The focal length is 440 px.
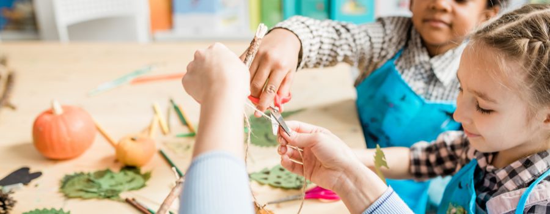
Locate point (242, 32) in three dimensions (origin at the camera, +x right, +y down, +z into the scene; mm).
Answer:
(-181, -422, 2506)

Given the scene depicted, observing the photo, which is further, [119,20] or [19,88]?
[119,20]

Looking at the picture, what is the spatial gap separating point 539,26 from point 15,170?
39.2 inches

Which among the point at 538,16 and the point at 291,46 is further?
the point at 291,46

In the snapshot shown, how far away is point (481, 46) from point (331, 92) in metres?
0.54

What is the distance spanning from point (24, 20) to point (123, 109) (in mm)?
1746

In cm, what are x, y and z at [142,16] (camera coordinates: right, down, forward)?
(-72, -49, 241)

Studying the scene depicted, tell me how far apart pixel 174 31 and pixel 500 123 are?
207 centimetres

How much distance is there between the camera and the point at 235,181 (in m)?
0.49

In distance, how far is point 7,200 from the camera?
755mm

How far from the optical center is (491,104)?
720 millimetres

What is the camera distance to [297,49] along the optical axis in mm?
913

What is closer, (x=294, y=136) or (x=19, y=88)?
(x=294, y=136)

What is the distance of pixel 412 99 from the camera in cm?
110

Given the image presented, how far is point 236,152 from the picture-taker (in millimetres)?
517

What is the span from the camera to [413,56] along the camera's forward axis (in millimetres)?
1131

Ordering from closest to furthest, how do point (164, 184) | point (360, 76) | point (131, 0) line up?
point (164, 184) < point (360, 76) < point (131, 0)

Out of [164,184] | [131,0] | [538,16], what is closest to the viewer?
[538,16]

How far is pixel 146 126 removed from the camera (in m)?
1.07

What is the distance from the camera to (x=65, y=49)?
156cm

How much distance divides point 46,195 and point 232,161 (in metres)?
0.50

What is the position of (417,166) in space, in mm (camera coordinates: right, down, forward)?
(310, 129, 971)

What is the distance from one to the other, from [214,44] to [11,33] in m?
2.37
